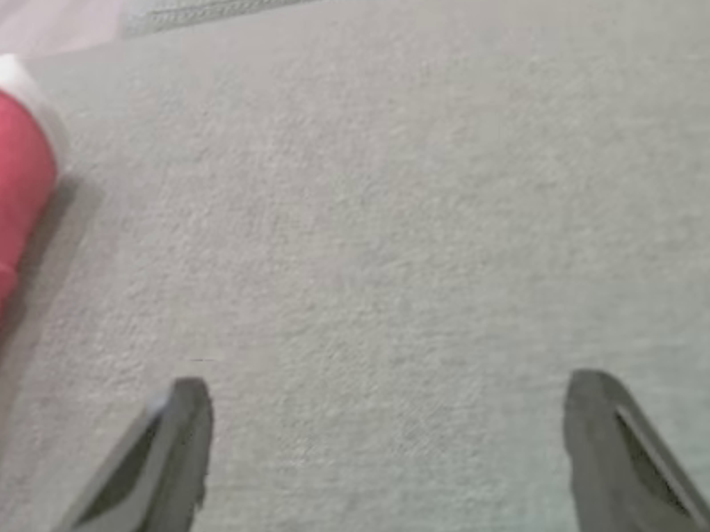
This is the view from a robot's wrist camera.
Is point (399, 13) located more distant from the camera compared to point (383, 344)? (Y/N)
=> Y
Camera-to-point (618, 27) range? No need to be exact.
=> About 30 cm
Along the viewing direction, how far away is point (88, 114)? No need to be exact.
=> About 33 cm
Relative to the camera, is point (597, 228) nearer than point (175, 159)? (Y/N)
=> Y
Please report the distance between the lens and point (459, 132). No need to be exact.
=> About 26 cm
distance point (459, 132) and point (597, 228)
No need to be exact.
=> About 6 cm
